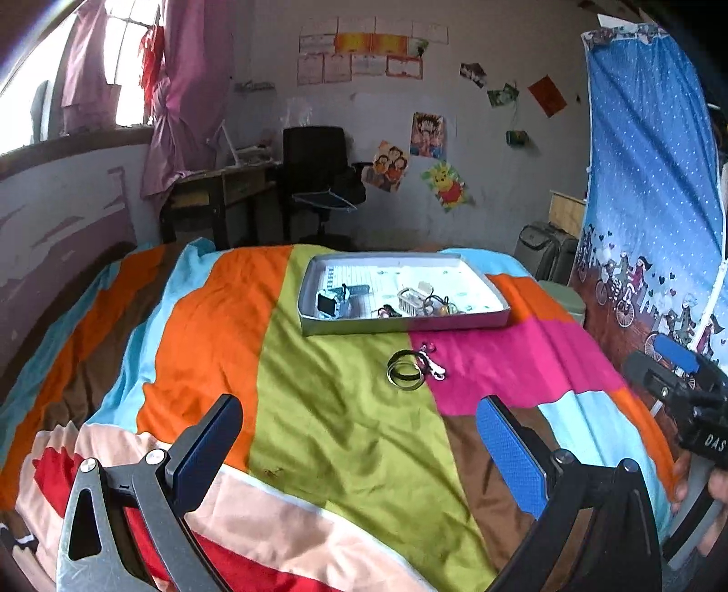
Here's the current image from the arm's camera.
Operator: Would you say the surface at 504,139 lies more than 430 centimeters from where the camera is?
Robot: no
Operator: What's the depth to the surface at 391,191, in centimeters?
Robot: 204.2 centimeters
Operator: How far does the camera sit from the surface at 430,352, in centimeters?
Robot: 40.1 centimeters
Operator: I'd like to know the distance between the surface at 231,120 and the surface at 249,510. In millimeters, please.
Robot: 2268 millimeters
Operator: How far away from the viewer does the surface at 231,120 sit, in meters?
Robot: 1.530 meters
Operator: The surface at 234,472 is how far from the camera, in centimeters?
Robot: 20.9 centimeters
